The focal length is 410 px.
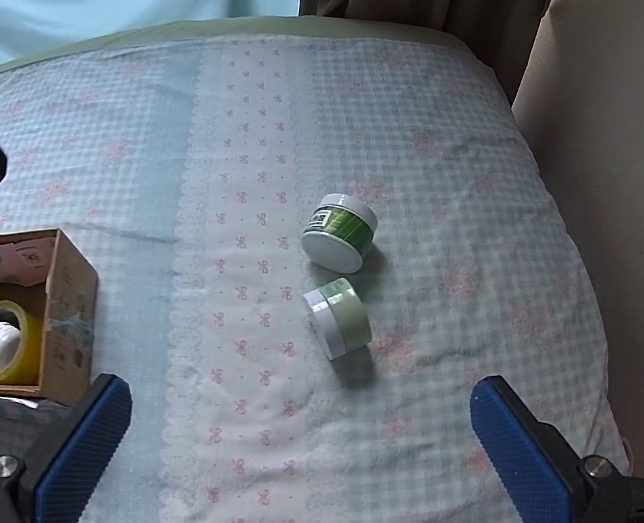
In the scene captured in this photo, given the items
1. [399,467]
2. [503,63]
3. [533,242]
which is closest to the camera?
[399,467]

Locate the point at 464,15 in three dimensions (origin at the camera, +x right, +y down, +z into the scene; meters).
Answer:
(0.315, -0.527, 0.712)

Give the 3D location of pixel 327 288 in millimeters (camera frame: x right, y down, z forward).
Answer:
(5, 25, 375)

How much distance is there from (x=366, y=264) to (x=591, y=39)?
1.982 ft

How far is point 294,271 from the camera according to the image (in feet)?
1.45

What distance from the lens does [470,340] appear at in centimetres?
40.9

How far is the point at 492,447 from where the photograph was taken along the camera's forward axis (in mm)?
98

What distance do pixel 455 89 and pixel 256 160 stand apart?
35.9cm

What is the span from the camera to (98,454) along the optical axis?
8.4cm

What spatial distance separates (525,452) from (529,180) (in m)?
0.55

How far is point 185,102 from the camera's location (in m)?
0.55

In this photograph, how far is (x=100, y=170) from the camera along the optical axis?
1.601 ft

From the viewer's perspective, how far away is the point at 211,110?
21.45 inches

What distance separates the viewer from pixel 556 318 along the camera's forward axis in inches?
16.76

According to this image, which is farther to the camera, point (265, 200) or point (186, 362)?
point (265, 200)

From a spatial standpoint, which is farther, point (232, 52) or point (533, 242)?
point (232, 52)

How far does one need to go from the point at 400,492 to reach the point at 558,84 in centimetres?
76.6

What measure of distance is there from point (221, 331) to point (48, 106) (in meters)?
0.53

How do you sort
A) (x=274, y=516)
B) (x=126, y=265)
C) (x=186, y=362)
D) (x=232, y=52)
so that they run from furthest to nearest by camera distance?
1. (x=232, y=52)
2. (x=126, y=265)
3. (x=186, y=362)
4. (x=274, y=516)

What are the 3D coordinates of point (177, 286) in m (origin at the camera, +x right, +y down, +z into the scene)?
(-0.159, 0.027, 0.424)

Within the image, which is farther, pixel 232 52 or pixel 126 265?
pixel 232 52

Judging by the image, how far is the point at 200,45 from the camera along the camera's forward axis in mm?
617

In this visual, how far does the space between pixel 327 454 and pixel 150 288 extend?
10.19 inches
